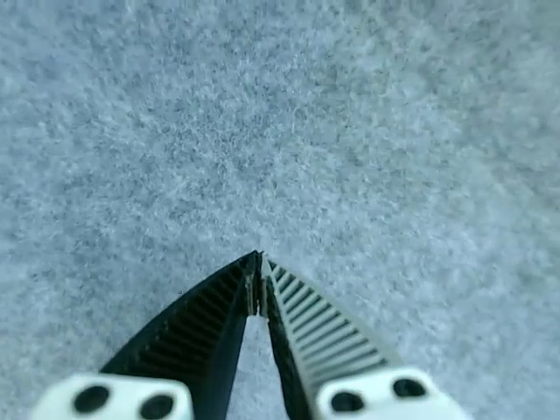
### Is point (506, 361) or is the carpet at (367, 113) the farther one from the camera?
Point (506, 361) is more distant.

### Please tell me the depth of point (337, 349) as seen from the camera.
8.8 centimetres, roughly.

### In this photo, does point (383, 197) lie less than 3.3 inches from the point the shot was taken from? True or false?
False.

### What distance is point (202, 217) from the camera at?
It's roughly 14.4 centimetres from the lens.

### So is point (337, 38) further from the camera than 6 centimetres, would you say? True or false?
True.

